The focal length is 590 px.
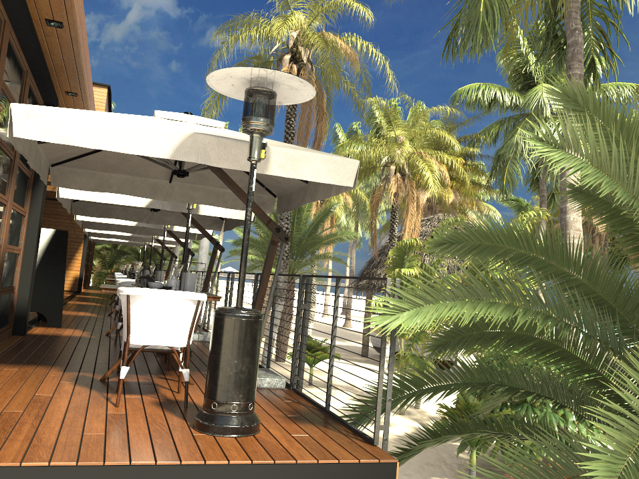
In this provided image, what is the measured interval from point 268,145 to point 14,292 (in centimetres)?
437

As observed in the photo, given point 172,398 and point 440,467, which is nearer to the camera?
point 172,398

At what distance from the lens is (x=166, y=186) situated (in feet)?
20.7

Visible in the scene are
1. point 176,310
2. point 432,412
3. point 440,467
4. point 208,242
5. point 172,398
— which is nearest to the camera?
point 176,310

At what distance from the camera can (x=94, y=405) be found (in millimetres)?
3874

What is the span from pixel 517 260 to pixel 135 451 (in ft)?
10.1

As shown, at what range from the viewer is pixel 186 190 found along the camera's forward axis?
251 inches

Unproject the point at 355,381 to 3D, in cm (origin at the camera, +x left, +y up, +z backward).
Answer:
(-110, -430, -1802)

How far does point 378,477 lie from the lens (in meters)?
3.23

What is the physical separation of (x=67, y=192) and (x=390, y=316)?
16.0 ft

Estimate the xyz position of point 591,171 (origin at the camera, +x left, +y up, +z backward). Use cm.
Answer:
(-143, 36, -312)

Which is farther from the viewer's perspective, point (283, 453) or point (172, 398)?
point (172, 398)

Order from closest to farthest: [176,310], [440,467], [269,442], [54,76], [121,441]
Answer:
[121,441] < [269,442] < [176,310] < [54,76] < [440,467]

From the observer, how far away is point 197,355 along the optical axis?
22.1ft

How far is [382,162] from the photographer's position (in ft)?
70.0

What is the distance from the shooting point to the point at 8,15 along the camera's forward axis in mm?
4718

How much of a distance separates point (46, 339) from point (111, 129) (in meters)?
4.09

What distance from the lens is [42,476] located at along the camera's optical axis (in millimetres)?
2692

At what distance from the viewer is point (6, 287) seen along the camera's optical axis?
250 inches

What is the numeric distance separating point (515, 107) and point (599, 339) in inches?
1063

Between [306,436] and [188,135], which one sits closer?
[306,436]

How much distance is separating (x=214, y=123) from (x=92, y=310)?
27.2ft

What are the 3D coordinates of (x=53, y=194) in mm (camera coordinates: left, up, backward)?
(8209, 1382, -18203)
